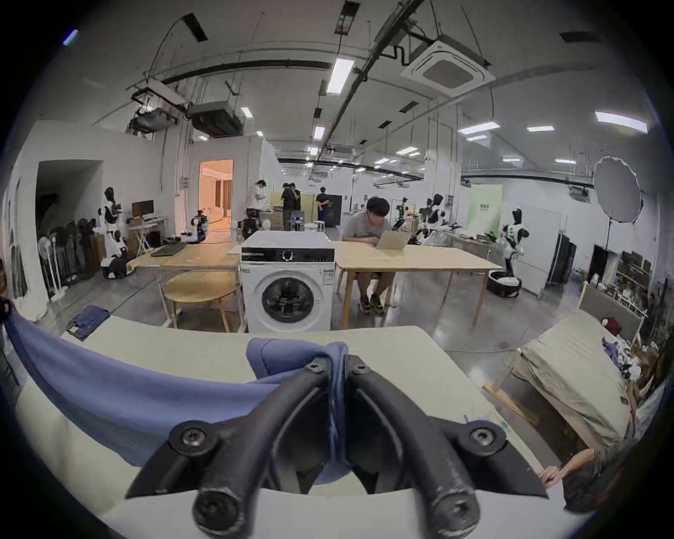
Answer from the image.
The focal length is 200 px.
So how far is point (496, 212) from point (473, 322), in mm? 3079 millimeters
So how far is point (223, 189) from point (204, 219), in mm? 3265 millimeters
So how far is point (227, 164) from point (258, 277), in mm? 5668 millimeters
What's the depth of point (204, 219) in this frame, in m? 2.85 meters
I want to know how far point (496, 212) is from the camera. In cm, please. 338 centimeters
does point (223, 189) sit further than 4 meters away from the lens yes
